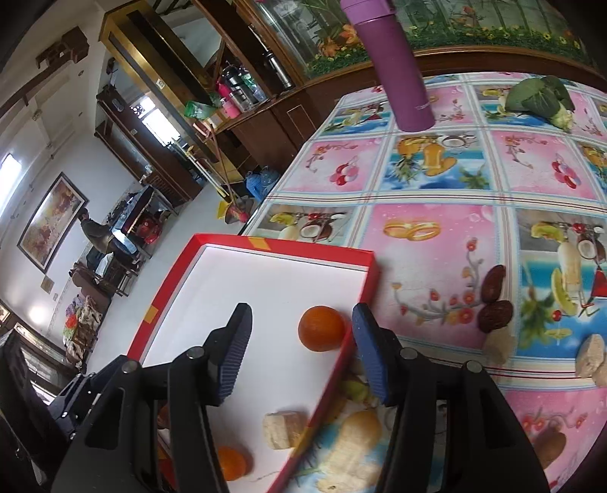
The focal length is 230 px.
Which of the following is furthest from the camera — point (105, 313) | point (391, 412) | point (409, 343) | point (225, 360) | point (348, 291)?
point (105, 313)

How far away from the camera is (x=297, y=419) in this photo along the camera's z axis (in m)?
0.127

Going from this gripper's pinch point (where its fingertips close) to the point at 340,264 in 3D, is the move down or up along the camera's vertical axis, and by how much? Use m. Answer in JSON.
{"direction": "up", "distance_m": 0.024}

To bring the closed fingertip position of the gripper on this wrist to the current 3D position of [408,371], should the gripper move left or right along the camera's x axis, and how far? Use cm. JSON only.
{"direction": "right", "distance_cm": 3.6}

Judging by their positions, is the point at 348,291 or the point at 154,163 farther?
the point at 154,163

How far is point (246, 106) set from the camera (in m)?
1.425

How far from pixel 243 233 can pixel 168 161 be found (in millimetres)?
3628

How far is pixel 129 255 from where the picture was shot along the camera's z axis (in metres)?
2.891

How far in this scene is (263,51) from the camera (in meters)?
1.085

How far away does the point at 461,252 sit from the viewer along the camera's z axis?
15.3cm

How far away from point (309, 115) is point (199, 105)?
922 millimetres

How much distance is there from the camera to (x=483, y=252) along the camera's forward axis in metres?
0.142

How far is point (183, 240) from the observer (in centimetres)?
259.1

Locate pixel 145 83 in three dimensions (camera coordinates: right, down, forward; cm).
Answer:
(-141.8, -152.0, 136.1)

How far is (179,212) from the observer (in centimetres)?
337.7

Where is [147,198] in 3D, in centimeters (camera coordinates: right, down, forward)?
(-236.7, -80.7, 299.6)

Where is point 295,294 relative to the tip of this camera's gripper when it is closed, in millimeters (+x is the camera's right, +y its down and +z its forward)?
(-6, 3, 77)

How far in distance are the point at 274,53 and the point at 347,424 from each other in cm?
153.8

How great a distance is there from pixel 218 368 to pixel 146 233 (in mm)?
4023

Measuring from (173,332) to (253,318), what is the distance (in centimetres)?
13.3

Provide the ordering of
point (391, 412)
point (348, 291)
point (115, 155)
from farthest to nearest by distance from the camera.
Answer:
1. point (115, 155)
2. point (348, 291)
3. point (391, 412)

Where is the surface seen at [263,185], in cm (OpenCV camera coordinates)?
(-25.7, -45.3, 158.3)

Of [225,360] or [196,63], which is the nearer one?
[225,360]

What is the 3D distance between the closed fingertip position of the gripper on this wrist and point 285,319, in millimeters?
70

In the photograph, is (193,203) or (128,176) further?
(128,176)

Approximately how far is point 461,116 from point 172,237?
10.875 feet

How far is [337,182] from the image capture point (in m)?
0.292
